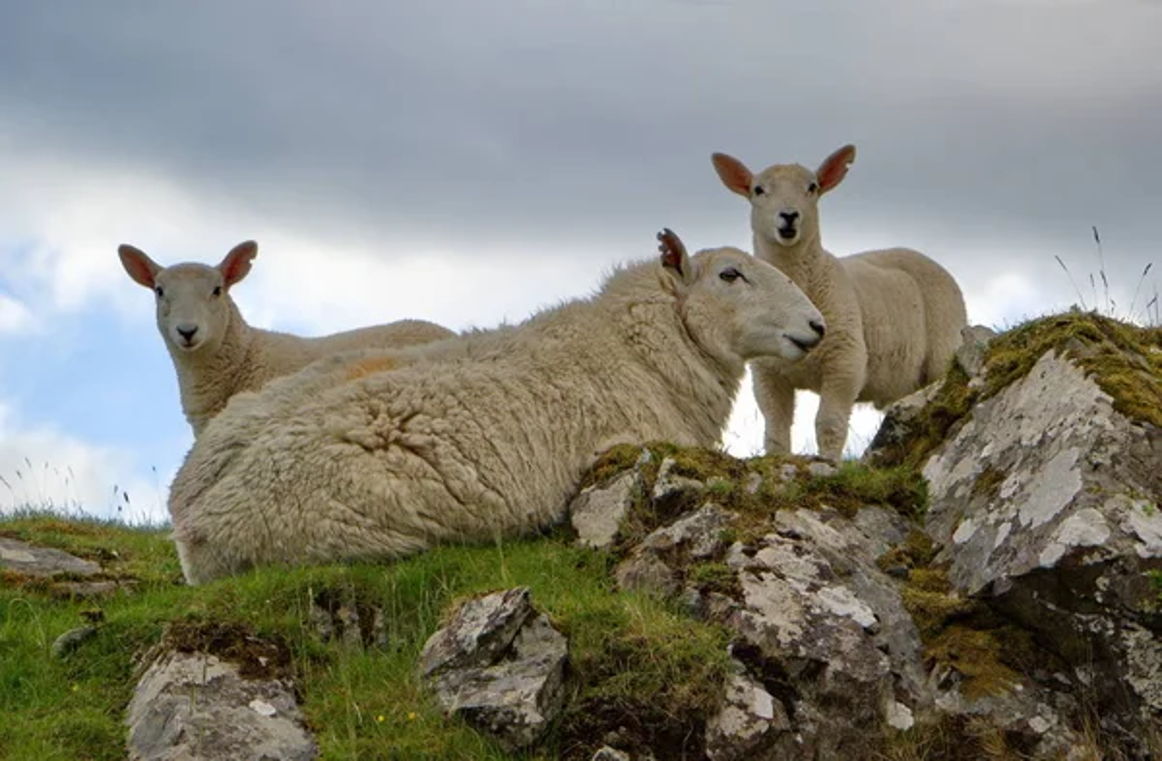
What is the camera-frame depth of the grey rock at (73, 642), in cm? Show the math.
Edges: (51, 652), (95, 625)
Physical size across the view ≈ 28.2 cm
Size in pixels = √((95 − 51)² + (652 − 625)²) = 52 px
Focal length ≈ 1480 px
Depth = focal length × physical size ÷ size in pixels = 1480 × 28.2 ÷ 52 = 802.6 cm
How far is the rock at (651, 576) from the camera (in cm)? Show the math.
Edges: (615, 568), (680, 582)
Physical size across the view ≈ 35.7 cm
Size in pixels = √((680 − 615)² + (582 − 568)²) = 66 px
Depth = focal length × physical size ÷ size in pixels = 1480 × 35.7 ÷ 66 = 800.5 cm
